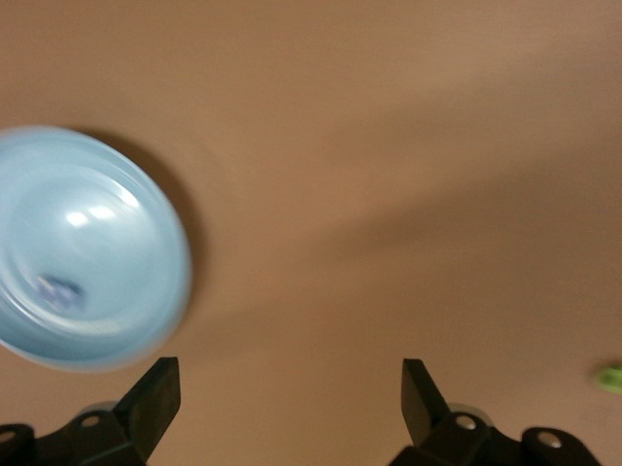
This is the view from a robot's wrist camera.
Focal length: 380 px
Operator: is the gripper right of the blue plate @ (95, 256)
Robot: yes
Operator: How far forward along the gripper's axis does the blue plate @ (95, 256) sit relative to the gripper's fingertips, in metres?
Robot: 0.16 m
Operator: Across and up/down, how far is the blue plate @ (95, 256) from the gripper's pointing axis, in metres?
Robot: 0.18 m left, 0.03 m up
